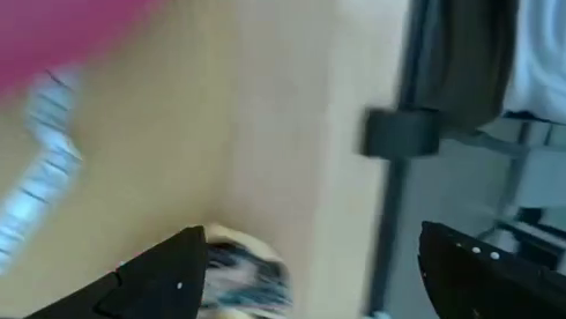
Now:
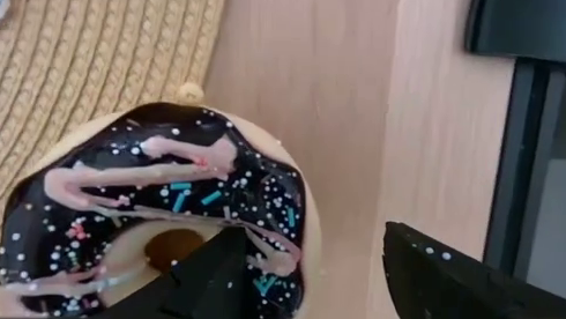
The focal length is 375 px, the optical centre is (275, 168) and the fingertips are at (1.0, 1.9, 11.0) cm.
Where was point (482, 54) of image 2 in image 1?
[372, 156]
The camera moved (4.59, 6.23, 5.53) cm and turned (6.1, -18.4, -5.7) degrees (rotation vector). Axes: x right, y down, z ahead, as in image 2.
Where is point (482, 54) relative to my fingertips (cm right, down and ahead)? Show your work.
Same point in image 1: (372, 156)
Lens distortion: small
Without the rotation = (372, 156) rotated by (-6.1, 18.4, 5.7) degrees = (517, 215)
Parallax in y = 215 - 54 = 161 px
Pixels from centre = 215 - 168 = 47 px
Depth = (focal length * move down - pixels from centre * move ahead) / parallax = (375 * 6.23 - 47 * 5.53) / 161 = (2336.25 - 259.91) / 161 = 2076.34 / 161 = 12.9 cm
Right of the camera = (x - centre x) * depth / focal length = (482 - 275) * 12.9 / 375 = 7.1 cm
Down from the camera = (y - centre y) * depth / focal length = (54 - 168) * 12.9 / 375 = -3.9 cm
From the fingertips = (right, down, depth) - fingertips = (7.1, -3.9, 12.9) - (1.0, 1.9, 11.0) = (6.1, -5.8, 1.9) cm
Between the fingers? no
